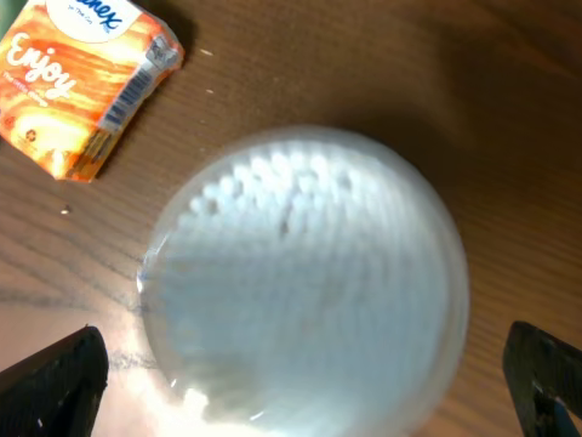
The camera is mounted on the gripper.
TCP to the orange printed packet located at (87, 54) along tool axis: 9 centimetres
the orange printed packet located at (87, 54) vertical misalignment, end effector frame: up 7 centimetres
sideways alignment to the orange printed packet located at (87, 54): left 8 centimetres
